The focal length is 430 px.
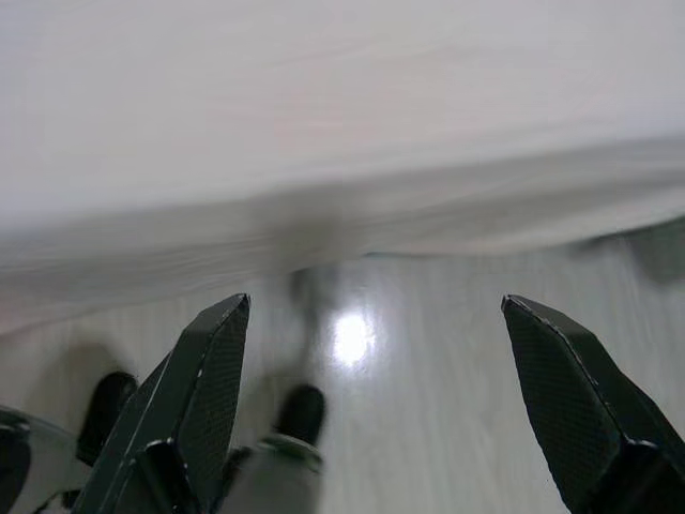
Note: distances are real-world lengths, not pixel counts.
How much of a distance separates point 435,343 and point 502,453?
196 millimetres

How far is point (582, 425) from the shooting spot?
75 millimetres

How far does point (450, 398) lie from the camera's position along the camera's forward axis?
68.1cm

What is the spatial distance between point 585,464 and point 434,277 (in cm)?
65.3

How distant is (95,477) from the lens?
62 millimetres

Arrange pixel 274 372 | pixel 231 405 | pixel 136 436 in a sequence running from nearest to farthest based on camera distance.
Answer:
pixel 136 436 → pixel 231 405 → pixel 274 372

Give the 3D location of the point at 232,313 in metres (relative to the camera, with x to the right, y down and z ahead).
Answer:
(-0.024, 0.013, 0.098)

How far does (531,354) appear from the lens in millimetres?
96

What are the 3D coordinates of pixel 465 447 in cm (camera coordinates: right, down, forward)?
(19.2, 29.9, 67.0)

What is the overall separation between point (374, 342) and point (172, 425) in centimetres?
62.7

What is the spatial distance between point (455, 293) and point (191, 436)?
676 millimetres

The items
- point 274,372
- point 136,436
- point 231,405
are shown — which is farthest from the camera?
point 274,372

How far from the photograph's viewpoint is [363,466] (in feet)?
2.14

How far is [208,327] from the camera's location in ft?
0.29

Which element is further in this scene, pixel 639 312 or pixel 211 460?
pixel 639 312

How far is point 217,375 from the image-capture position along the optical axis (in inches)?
3.28

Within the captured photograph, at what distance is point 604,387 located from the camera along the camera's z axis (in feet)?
0.24

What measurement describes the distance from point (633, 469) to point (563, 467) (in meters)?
0.02

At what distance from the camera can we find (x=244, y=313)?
11.0 cm

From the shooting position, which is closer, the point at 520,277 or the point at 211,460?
the point at 211,460

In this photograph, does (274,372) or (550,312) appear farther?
(274,372)

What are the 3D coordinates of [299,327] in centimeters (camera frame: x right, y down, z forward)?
(-6.5, 11.6, 68.6)

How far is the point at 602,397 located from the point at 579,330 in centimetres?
1.8
